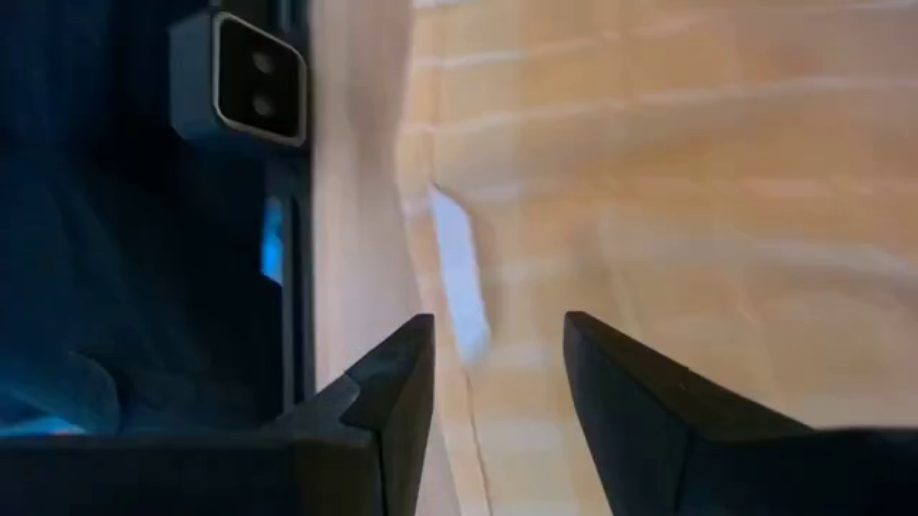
The along-axis distance from the fingertips to the white label @ [459, 273] works out to 3 inches.
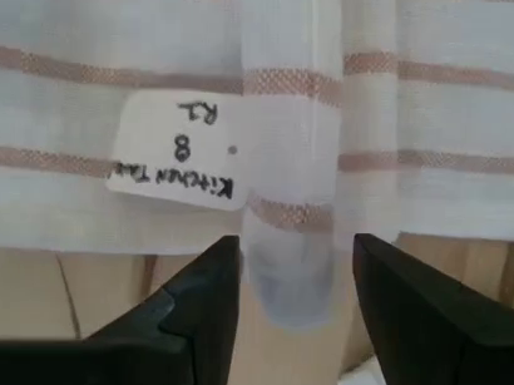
The along-axis distance from the fingertips to the white handwritten tag @ [173, 162] works out to 1 inch.
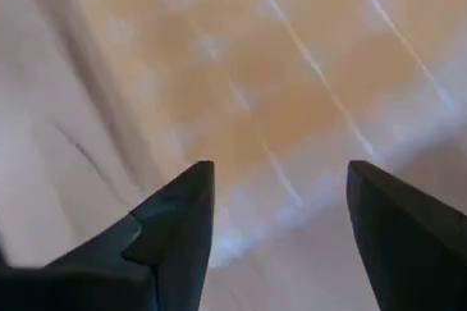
The along-axis distance from the fingertips to the orange cloth @ [275, 45] works out to 4 inches.
